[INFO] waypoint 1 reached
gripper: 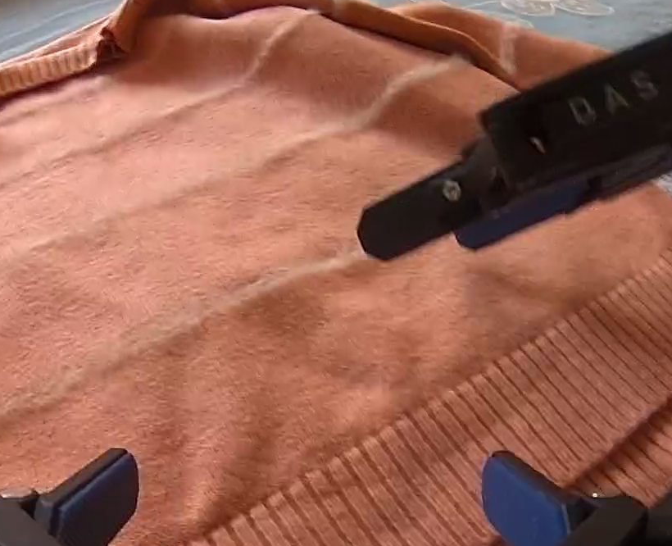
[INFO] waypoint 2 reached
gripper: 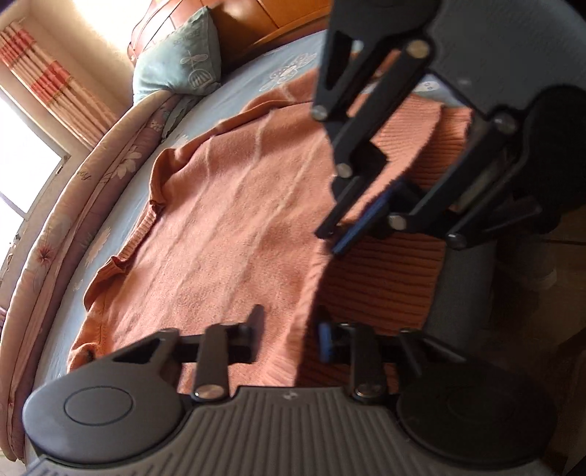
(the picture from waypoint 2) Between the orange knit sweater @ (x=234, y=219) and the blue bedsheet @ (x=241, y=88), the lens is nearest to the orange knit sweater.
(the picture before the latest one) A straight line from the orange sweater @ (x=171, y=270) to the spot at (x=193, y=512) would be 11.3 cm long.
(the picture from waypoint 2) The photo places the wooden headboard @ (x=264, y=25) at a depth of 74.4 cm.
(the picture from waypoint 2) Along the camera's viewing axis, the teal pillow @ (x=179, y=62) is 84.6 cm out.
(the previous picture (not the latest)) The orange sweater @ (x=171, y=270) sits 25.6 cm from the camera.
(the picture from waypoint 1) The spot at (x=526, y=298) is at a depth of 24.7 cm.
